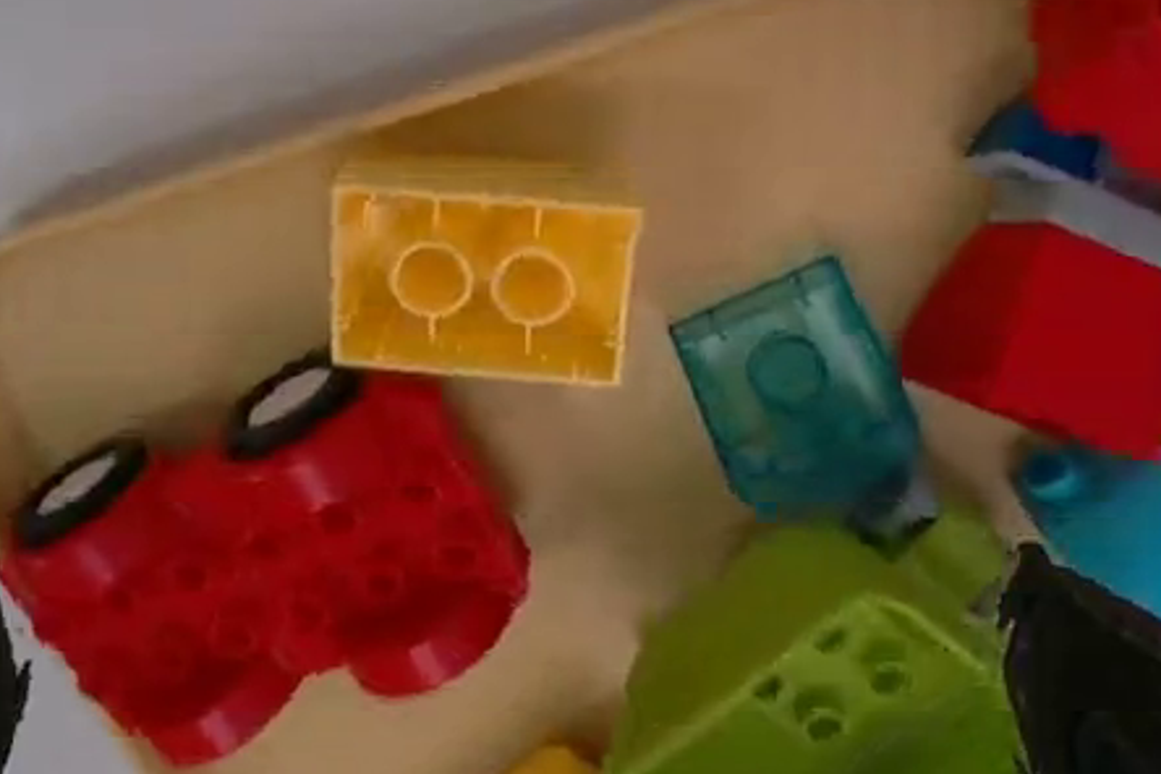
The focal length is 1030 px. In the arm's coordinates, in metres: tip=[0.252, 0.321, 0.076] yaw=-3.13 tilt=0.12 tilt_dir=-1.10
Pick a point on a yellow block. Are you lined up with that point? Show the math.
Yellow block: at (485, 273)
Going straight down, the gripper lands at: (535, 317)
Gap right in the picture ~ -0.008 m
Gap up in the picture ~ 0.007 m
Picture right, in the arm's axes = (cos(yaw), sin(yaw)) = (cos(-3.13), sin(-3.13)) = (-1.000, -0.012)
Picture up, in the arm's axes = (-sin(yaw), cos(yaw)) = (0.012, -1.000)
Move = gap right * picture right + gap up * picture up = -0.008 * (-1.000, -0.012) + 0.007 * (0.012, -1.000) = (0.008, -0.007) m
New position = tip + move = (0.252, 0.321) + (0.008, -0.007) = (0.260, 0.314) m
Distance to move = sqrt(0.008**2 + (-0.007)**2) = 0.011 m
Lined up (within 0.02 m)? 0.011 < 0.02, so yes
